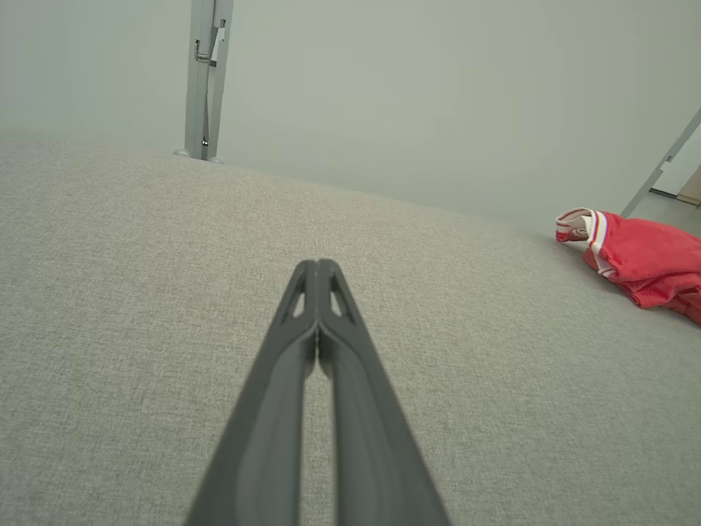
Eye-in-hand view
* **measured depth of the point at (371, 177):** 76.1 centimeters
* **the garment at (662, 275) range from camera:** 42.5 centimeters
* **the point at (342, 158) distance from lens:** 73.0 centimeters
